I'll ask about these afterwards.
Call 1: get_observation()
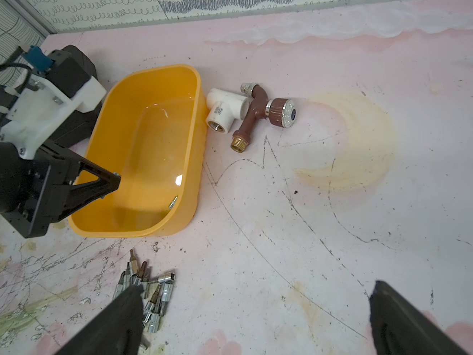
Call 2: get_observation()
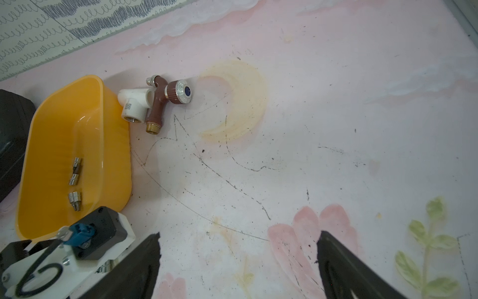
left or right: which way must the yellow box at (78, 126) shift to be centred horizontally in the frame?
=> right
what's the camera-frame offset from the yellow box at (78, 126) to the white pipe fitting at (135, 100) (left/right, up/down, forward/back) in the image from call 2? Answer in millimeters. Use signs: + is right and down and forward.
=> [+160, -37, -61]
